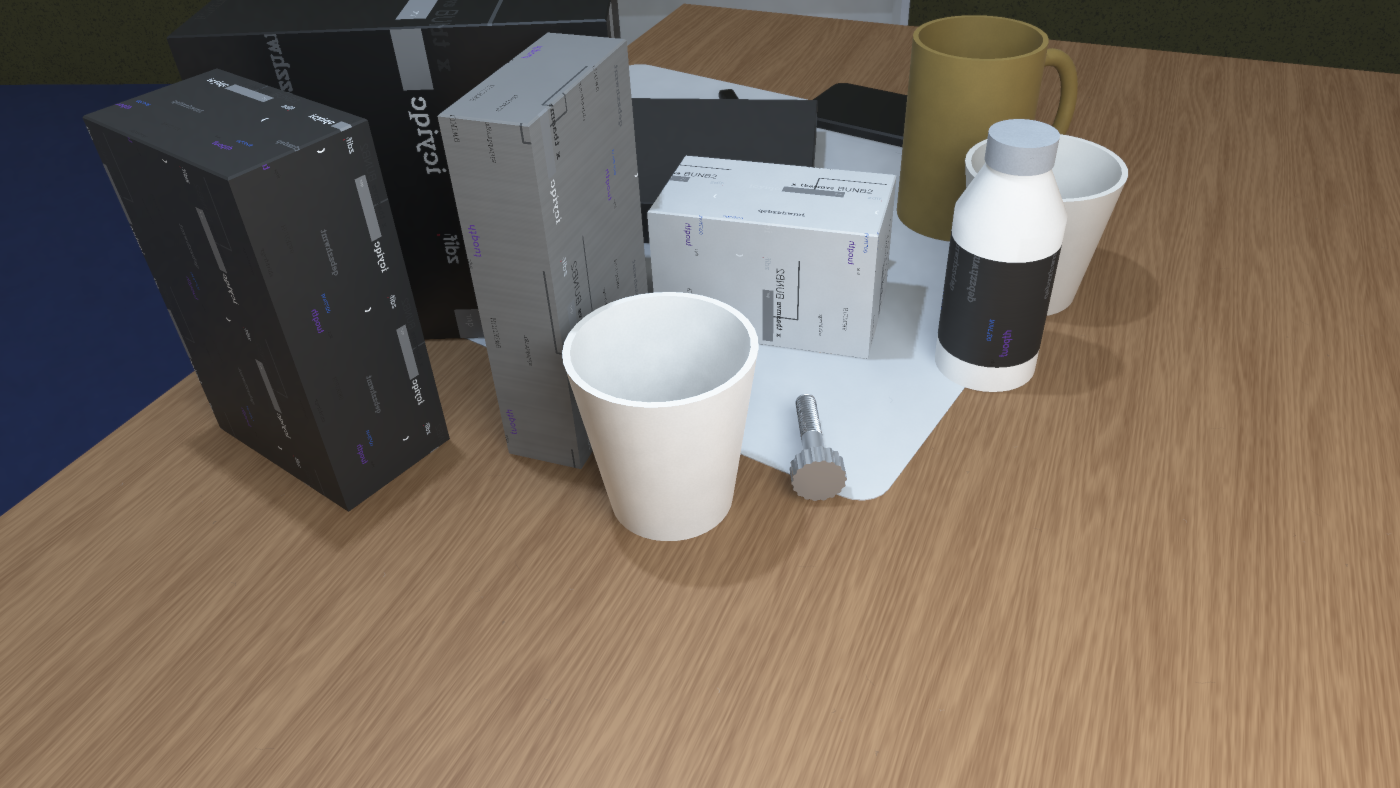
[request] How far off is the cup at column 670, row 442 from whoever took this picture (millimetres)? Number only.
[reply] 378
[request] dist the cup at column 670, row 442 to the bottle at column 1002, row 261 (millimetres)? Number only.
[reply] 180
[request] is the bolt at column 815, row 461 further away than 300 millimetres from cam
(Y/N)
[reply] Y
[request] Check whether the bottle at column 1002, row 261 lies at a greater depth than the box at column 279, row 274. (Y/N)
[reply] Y
[request] I need the actual distance from the box at column 279, row 274 to the spot at column 413, row 546, not the on-screen one. Give it in millimetres. Number only.
[reply] 127
[request] Is the spot at column 347, row 22 more than 200 millimetres from where the picture was taken? (Y/N)
[reply] Y
[request] I'd like the distance from the camera to the spot at column 404, row 594. Give it in millimetres. Number only.
[reply] 407
